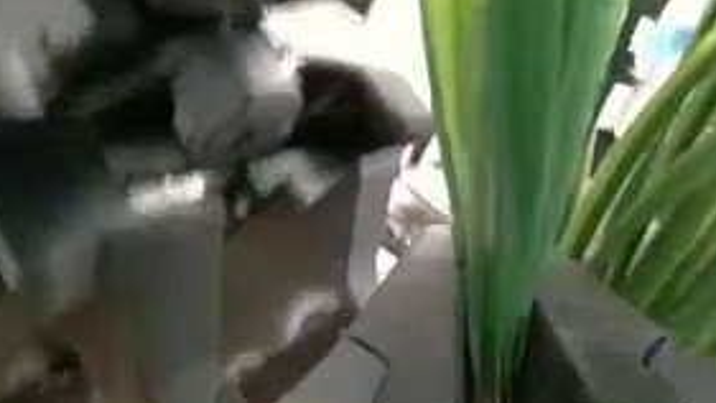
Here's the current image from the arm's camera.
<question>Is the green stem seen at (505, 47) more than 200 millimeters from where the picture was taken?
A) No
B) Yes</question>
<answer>A) No</answer>
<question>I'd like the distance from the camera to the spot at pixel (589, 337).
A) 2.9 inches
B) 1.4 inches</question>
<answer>A) 2.9 inches</answer>
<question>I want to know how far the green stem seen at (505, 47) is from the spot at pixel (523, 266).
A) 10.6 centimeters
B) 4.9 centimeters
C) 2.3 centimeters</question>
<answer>C) 2.3 centimeters</answer>
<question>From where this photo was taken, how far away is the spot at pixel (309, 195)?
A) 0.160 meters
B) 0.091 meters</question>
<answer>A) 0.160 meters</answer>
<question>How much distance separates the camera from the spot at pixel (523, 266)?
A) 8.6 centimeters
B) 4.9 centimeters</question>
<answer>A) 8.6 centimeters</answer>
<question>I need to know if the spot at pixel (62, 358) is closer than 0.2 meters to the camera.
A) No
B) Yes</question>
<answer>B) Yes</answer>
